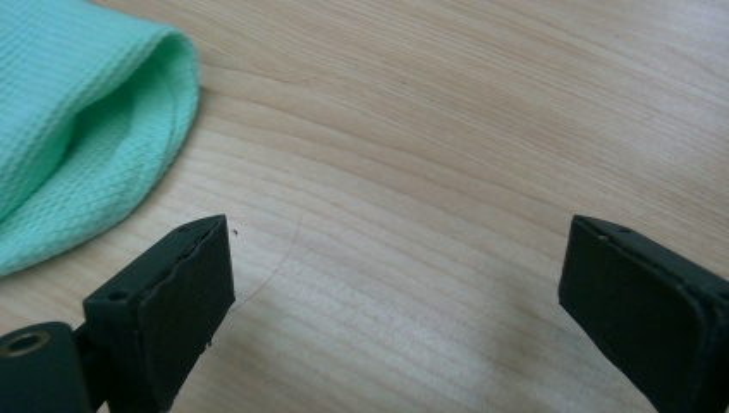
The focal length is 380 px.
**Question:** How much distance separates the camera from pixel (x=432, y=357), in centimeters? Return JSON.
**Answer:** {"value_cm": 10}

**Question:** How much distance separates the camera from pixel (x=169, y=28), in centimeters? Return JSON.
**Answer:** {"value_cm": 12}

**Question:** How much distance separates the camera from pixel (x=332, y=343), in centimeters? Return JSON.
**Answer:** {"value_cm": 10}

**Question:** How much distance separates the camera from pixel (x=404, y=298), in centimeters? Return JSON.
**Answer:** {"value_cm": 11}

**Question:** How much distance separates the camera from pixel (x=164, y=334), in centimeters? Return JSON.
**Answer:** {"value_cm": 6}

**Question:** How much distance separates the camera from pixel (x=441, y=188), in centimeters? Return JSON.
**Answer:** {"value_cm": 13}

